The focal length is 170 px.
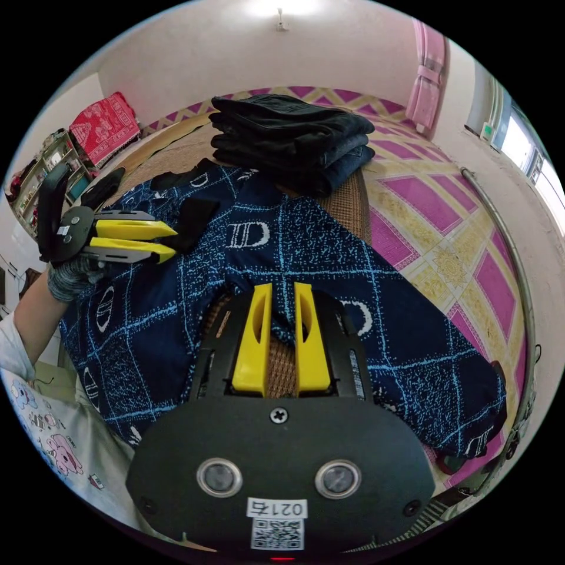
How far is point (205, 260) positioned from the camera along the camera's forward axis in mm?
206

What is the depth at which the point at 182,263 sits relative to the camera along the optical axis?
20.7 centimetres

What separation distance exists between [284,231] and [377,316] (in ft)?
0.516

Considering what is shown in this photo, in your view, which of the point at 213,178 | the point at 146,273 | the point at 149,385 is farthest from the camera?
the point at 213,178

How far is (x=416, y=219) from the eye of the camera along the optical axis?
0.245 metres

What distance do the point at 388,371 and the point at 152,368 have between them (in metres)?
0.259

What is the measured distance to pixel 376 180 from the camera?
29.1 centimetres

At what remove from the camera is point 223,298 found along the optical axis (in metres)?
0.185

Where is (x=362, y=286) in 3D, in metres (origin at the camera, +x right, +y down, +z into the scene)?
(0.093, 0.000, 0.185)

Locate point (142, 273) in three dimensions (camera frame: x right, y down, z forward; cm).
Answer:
(-22.0, -2.1, 20.4)

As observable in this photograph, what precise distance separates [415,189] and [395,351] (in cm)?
39.2

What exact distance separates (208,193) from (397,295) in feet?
1.168

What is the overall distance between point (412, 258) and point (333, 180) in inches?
6.85

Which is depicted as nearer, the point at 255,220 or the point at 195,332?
the point at 195,332

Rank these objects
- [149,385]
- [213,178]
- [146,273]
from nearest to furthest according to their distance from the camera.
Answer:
[149,385] < [146,273] < [213,178]

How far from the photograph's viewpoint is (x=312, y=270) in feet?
0.638

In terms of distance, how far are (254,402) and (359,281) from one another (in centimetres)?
17.8

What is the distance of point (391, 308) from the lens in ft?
0.576

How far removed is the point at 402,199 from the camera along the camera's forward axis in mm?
267

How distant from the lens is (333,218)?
0.236m

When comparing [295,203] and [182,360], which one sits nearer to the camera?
[182,360]

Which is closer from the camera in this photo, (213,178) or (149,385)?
(149,385)

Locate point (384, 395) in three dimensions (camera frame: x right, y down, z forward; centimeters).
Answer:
(9.5, 10.1, 12.0)
